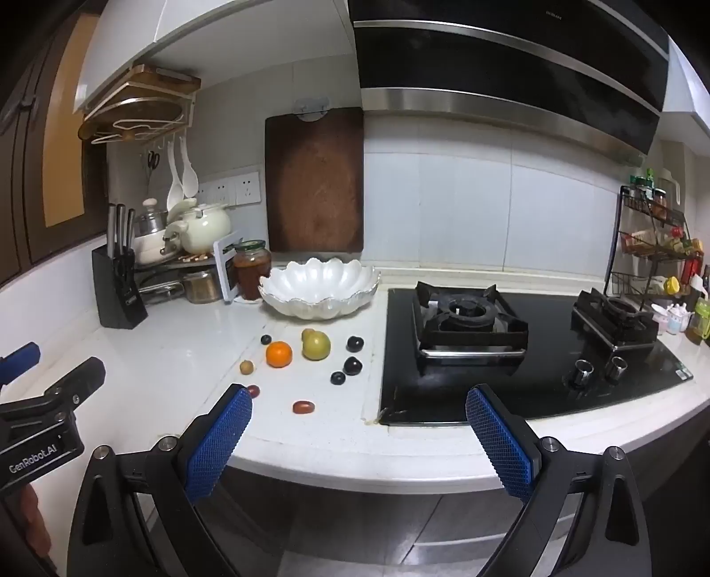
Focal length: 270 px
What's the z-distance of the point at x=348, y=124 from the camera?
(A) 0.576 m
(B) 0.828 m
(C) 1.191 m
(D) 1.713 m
A
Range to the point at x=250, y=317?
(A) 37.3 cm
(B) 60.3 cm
B
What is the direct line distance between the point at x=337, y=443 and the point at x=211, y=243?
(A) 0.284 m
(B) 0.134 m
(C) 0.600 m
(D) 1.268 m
C
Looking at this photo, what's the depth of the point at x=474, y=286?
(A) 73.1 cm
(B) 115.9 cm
A
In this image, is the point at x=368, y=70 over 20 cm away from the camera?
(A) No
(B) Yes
B
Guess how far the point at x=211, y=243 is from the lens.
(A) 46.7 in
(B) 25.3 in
B
